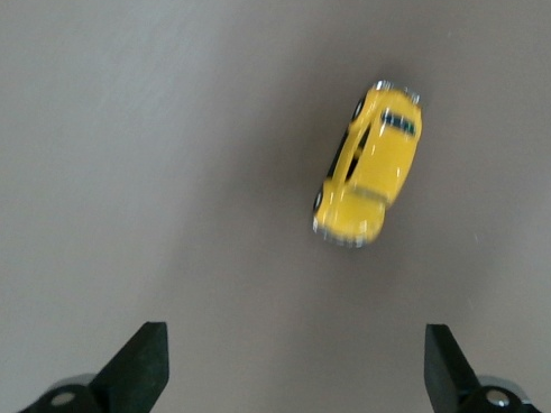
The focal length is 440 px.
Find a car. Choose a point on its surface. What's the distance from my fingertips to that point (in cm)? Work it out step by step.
Where the fingertips would meet: pixel (298, 332), depth ≈ 16.4 cm
Car: pixel (367, 163), depth ≈ 26.9 cm
Ahead = object depth − fingertip depth = 26.9 − 16.4 = 10.5 cm
Right of the fingertips ≈ 3.6 cm
Down from the fingertips ≈ -6.5 cm
Distance = √(ahead² + right² + down²) = √(10.5² + 3.6² + (-6.5)²) = 12.9 cm
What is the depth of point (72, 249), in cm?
27.7
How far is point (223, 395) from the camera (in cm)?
32.1
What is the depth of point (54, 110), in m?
0.26
